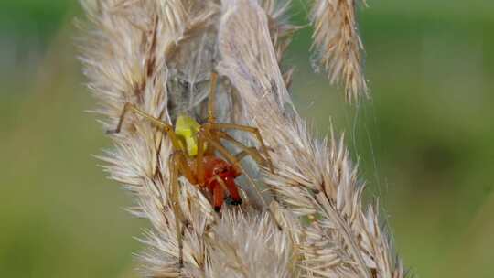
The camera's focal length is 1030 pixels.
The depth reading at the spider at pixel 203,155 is 13 centimetres.
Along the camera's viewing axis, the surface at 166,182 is 11 centimetres out.
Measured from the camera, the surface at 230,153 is 13 centimetres away.
